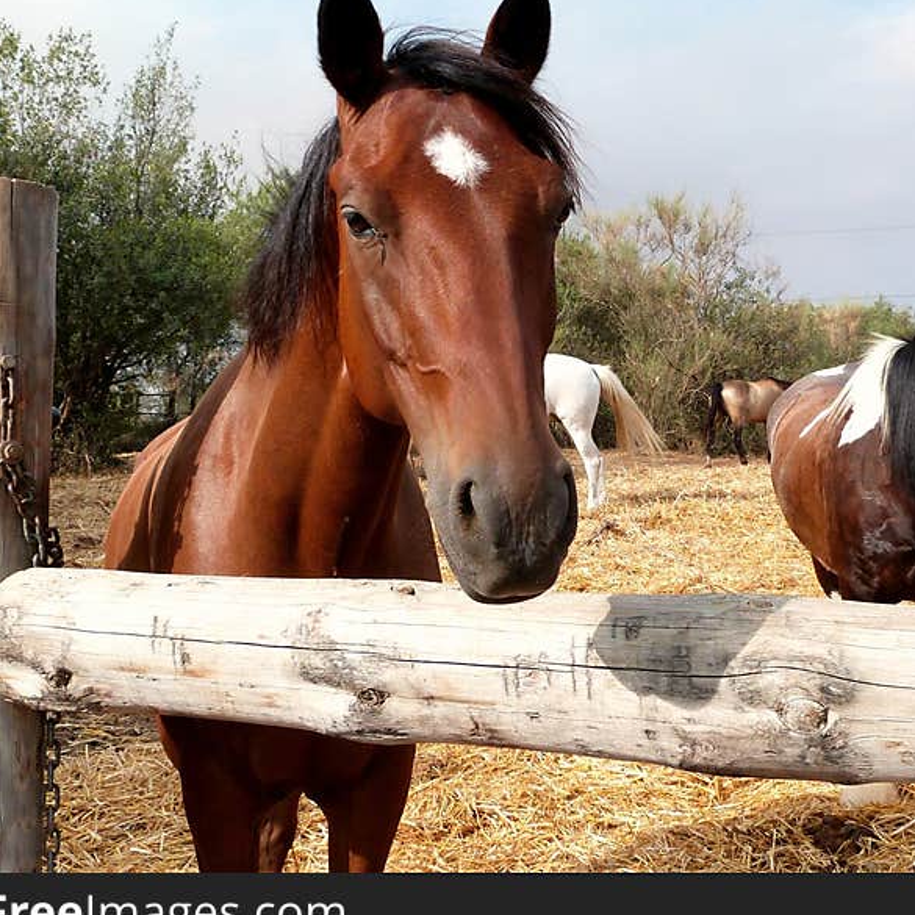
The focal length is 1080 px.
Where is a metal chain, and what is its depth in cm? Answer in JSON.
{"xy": [38, 557], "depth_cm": 136.0}
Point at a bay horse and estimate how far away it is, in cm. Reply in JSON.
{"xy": [368, 380], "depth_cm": 132.1}
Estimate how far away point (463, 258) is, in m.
1.16
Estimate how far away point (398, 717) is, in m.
1.13
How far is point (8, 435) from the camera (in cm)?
129.9
